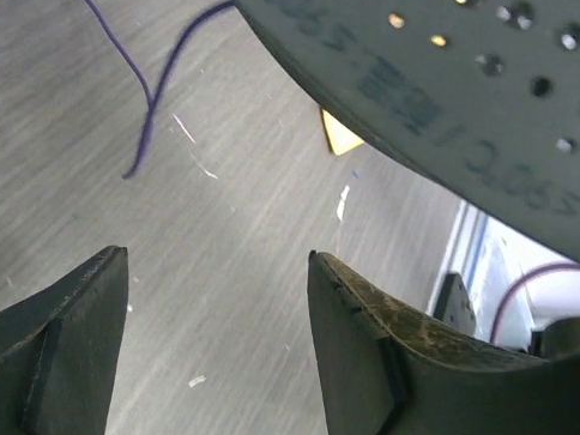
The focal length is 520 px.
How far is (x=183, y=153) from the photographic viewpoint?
0.23 metres

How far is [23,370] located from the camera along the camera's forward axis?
0.07 m

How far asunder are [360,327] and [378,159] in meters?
0.32

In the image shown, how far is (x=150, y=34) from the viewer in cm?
22.3

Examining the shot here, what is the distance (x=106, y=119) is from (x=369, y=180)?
23.3cm

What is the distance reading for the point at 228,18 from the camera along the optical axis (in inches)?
10.63

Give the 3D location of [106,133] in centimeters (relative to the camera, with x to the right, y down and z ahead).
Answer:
(-7.4, -3.4, 19.9)

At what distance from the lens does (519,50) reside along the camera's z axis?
1.79 inches

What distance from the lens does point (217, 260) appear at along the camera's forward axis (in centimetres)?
24.7

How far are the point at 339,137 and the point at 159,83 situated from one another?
0.16 meters

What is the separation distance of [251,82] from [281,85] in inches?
1.14

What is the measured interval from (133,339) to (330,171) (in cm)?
18.6

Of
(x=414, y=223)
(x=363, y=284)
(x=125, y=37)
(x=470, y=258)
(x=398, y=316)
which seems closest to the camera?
(x=398, y=316)

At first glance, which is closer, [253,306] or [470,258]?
[253,306]

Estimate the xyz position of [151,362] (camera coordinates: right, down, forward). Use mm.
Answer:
(-57, 59, 208)

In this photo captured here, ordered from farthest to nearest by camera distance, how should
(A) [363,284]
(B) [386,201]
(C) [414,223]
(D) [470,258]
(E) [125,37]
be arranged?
(D) [470,258]
(C) [414,223]
(B) [386,201]
(E) [125,37]
(A) [363,284]

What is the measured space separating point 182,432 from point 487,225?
0.50 meters

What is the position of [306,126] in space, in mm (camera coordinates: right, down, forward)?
(9, -57, 326)

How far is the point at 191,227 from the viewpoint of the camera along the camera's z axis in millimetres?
234

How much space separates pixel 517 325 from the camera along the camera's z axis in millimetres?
685

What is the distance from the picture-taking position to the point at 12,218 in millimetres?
164

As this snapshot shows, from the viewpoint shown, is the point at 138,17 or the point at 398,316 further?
the point at 138,17

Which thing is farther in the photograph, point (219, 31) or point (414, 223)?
point (414, 223)
